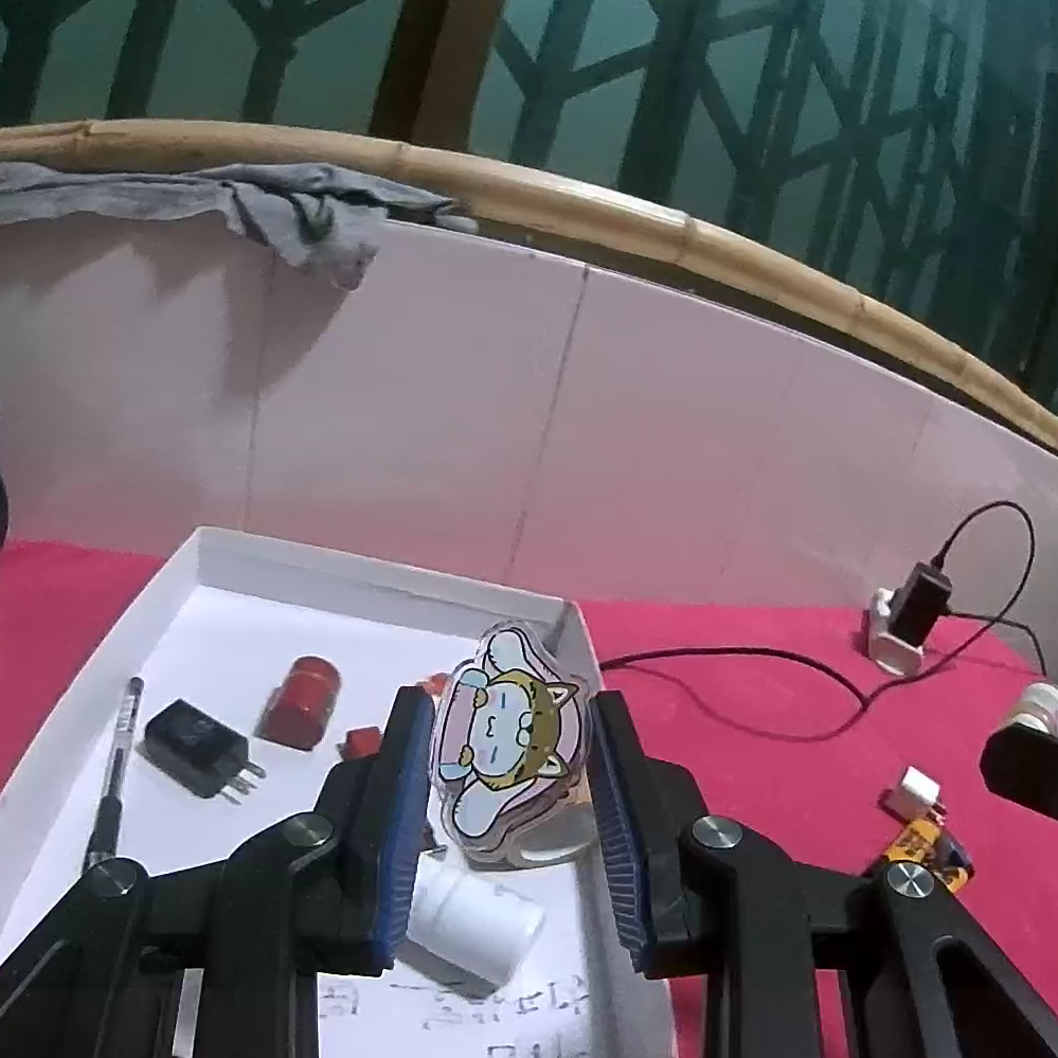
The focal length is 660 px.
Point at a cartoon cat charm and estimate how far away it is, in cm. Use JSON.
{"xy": [512, 720], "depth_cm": 11.4}
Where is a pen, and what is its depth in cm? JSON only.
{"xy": [105, 830], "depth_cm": 21.4}
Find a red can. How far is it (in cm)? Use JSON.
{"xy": [300, 711], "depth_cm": 28.9}
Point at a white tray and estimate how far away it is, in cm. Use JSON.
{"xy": [211, 633], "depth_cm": 35.9}
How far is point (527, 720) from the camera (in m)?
0.114
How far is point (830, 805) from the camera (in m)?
0.355
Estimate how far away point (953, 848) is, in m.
0.292
